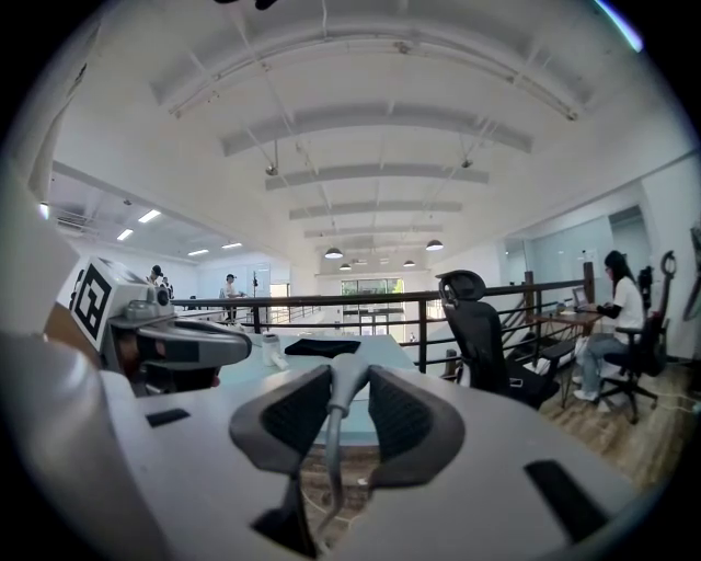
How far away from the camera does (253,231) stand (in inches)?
146.75

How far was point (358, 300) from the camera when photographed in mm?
1274

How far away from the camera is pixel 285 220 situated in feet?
16.145

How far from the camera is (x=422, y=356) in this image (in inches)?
47.98

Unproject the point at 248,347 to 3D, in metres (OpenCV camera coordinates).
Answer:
(-0.103, 0.064, 0.138)

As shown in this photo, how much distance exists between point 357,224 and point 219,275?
5401 millimetres

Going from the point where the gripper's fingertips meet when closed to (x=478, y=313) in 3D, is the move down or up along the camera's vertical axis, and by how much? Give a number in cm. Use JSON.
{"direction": "down", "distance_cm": 8.3}

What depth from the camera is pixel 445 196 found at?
4218mm

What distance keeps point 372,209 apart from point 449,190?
2.290 m

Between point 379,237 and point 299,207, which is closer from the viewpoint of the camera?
point 299,207

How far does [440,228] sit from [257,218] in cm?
618.5

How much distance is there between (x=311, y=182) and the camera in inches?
134.14

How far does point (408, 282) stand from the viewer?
6188mm

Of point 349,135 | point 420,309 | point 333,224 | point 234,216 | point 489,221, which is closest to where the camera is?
point 420,309

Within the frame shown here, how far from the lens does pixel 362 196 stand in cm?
443.2

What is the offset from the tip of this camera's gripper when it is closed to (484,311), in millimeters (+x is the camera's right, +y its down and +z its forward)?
(529, 66, 449)

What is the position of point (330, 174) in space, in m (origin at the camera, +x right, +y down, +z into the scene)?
(-0.542, -2.438, 3.352)

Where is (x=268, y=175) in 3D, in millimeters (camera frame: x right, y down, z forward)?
(-1977, -2466, 3202)

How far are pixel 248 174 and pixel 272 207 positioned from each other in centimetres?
136.9

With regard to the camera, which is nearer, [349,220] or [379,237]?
[349,220]

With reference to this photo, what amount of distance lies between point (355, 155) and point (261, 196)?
265.1 cm

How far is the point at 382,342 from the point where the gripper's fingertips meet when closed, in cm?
85.7

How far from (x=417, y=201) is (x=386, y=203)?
39.70 inches

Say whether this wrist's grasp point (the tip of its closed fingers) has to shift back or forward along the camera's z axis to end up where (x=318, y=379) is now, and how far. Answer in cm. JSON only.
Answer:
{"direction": "back", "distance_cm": 2.1}

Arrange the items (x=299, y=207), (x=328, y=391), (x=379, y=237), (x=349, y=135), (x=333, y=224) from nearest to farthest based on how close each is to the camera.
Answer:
(x=328, y=391) < (x=349, y=135) < (x=299, y=207) < (x=333, y=224) < (x=379, y=237)

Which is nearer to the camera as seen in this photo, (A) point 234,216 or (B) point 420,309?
(B) point 420,309

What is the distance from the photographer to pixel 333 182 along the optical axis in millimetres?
3695
